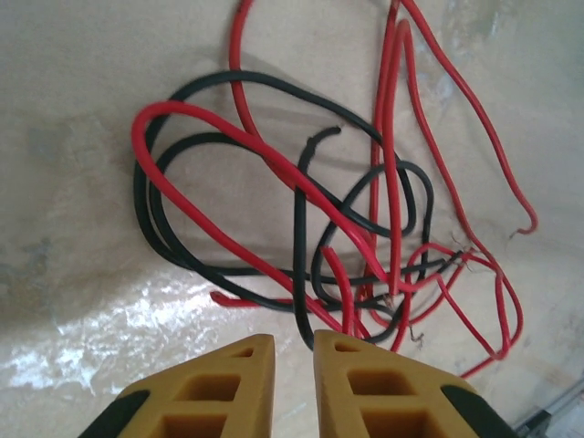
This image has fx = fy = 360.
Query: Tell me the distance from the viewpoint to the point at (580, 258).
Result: 0.375 m
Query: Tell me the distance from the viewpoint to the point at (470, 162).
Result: 0.194 m
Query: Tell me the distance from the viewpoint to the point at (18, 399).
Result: 0.096 m
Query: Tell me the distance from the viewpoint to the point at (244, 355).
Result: 0.079 m
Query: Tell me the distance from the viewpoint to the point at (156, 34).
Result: 0.091 m
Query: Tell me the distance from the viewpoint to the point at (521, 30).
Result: 0.187 m
